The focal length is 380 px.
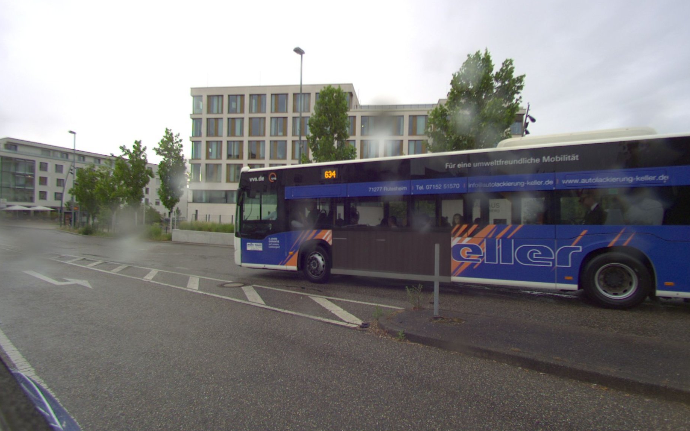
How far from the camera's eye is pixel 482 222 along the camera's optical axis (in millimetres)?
7244

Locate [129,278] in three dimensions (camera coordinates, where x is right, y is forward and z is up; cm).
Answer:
(-565, 979, -161)

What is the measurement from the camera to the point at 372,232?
8177mm

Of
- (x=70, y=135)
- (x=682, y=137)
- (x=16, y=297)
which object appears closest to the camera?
(x=682, y=137)

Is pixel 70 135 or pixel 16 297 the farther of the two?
pixel 70 135

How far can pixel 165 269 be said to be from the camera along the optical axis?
1185 centimetres

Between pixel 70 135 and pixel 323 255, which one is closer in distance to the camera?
pixel 323 255

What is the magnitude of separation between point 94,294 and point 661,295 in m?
10.4

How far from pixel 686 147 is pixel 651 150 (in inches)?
17.2

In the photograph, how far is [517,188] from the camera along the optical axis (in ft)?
22.7

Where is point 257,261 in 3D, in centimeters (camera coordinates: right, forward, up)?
(-221, 952, -113)

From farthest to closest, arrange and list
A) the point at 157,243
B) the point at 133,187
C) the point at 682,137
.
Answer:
the point at 133,187
the point at 157,243
the point at 682,137

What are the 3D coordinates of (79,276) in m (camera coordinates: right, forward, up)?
(-7.25, 10.19, -1.63)

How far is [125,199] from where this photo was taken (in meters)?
29.3

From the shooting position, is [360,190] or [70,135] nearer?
[360,190]

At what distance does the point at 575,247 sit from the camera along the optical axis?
21.3 feet

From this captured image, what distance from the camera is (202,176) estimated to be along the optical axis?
54.8 metres

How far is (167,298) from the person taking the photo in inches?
985

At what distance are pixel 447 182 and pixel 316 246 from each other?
3292 mm

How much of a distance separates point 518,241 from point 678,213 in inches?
92.3

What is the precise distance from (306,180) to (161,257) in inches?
390

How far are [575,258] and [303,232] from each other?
18.1 ft

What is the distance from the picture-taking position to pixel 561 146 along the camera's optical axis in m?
6.61
